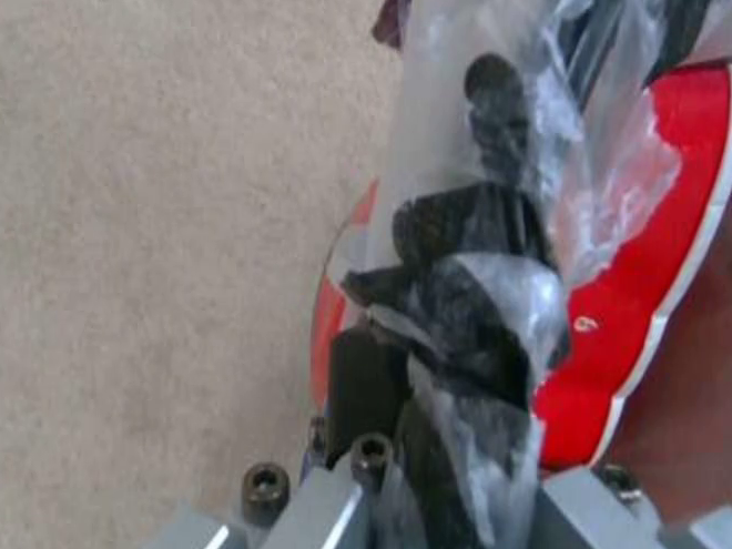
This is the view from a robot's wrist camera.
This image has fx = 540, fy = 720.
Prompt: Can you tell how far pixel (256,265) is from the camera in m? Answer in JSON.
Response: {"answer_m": 0.423}

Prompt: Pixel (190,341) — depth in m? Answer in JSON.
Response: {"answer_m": 0.401}

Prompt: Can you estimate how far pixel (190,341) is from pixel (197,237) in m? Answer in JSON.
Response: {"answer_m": 0.059}

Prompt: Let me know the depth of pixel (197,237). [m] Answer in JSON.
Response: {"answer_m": 0.408}

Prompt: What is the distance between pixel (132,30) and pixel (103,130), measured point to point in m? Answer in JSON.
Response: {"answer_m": 0.061}

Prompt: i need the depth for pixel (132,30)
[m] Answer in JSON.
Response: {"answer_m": 0.396}

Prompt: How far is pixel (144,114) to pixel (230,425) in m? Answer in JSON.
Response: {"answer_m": 0.185}

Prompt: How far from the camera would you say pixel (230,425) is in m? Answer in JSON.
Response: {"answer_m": 0.407}

